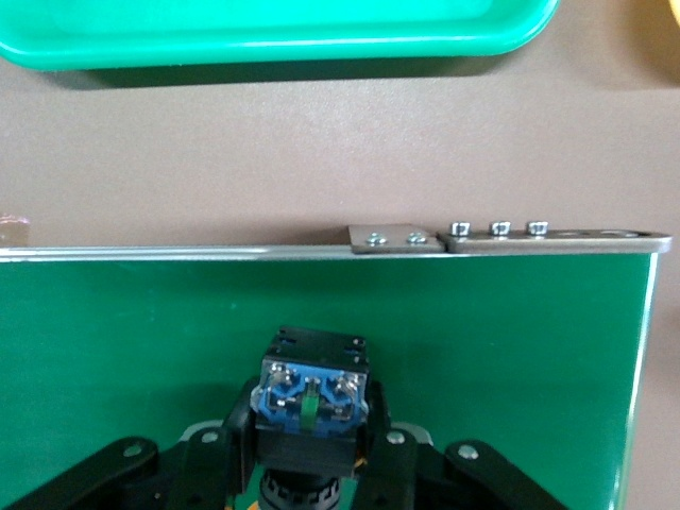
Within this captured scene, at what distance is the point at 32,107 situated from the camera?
20.6 cm

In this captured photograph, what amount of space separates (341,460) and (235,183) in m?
0.143

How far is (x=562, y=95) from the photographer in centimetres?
19.8

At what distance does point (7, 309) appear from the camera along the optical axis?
0.151 meters

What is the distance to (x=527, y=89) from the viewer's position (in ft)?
0.649

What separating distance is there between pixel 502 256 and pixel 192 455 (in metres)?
0.115

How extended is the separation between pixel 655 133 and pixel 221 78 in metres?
0.214

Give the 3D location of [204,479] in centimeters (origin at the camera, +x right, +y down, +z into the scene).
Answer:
(-3.1, 5.1, 9.2)

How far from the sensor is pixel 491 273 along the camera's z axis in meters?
0.145

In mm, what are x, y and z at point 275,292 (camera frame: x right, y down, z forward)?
(-24, 13, 147)

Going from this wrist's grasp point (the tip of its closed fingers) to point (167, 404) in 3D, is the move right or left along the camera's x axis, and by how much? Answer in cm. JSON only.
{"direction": "left", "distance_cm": 5.7}

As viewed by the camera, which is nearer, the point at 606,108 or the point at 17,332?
the point at 17,332

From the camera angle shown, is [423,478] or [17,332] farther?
[17,332]

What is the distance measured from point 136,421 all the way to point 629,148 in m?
0.255

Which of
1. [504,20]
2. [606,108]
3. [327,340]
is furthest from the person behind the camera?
[606,108]

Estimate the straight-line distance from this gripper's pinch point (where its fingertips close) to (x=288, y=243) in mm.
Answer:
87

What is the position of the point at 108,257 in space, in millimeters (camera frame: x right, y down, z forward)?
(-84, 0, 148)

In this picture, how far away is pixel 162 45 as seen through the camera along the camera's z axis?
176mm

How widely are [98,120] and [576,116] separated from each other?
238 millimetres

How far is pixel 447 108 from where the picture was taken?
7.90 inches

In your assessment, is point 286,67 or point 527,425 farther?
point 286,67

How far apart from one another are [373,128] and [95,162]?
144mm

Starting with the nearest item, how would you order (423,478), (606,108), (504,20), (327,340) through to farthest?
(423,478) → (327,340) → (504,20) → (606,108)

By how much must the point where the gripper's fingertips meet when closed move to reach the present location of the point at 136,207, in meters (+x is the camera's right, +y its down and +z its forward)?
(-0.097, -0.086, 0.051)

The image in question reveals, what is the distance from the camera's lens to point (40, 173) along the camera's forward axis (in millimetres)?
212

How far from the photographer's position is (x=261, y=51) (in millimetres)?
174

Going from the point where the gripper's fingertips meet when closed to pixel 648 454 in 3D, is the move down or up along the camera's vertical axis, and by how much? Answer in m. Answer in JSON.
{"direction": "down", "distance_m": 0.055}
